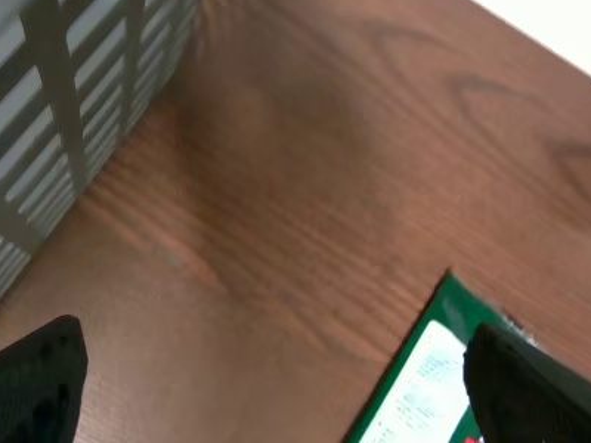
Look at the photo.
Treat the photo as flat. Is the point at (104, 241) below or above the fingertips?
In the photo, the point at (104, 241) is above the fingertips.

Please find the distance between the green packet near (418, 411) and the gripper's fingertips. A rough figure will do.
It's 27 centimetres.

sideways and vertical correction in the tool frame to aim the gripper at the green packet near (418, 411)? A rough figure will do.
It's 10 centimetres right and 21 centimetres down.

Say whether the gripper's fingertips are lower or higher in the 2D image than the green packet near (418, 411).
The gripper's fingertips are higher in the 2D image.

